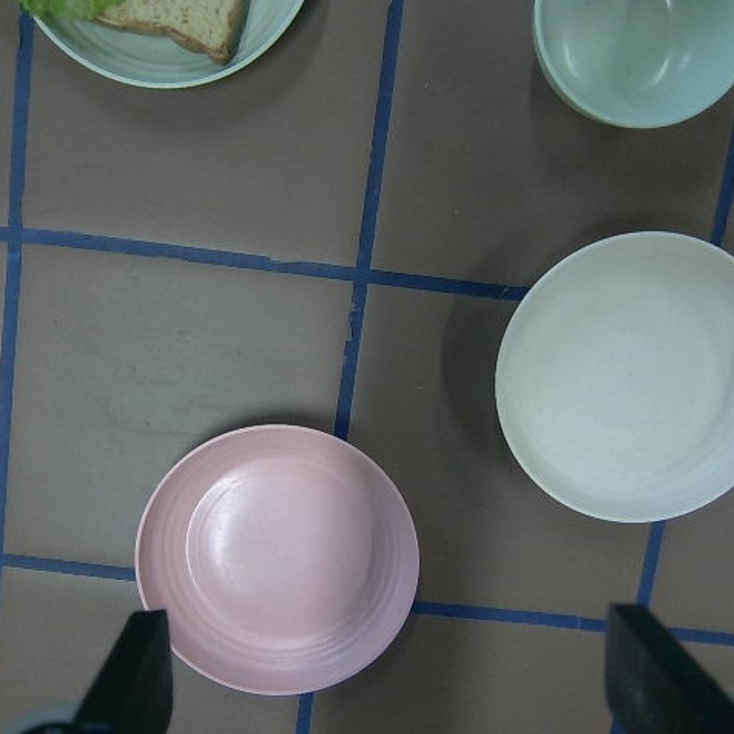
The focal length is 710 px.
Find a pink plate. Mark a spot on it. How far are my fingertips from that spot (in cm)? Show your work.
Where the fingertips would meet: pixel (383, 623), depth ≈ 16.0 cm
Pink plate: pixel (278, 555), depth ≈ 53.3 cm
Forward = object depth - fingertip depth = 53.3 - 16.0 = 37.3 cm
Right of the fingertips ≈ -4.9 cm
Down from the fingertips ≈ 8.4 cm
Distance = √(forward² + right² + down²) = √(37.3² + (-4.9)² + 8.4²) = 38.5 cm
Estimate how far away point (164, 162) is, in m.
0.492
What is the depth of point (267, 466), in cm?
52.2
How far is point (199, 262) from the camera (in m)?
0.502
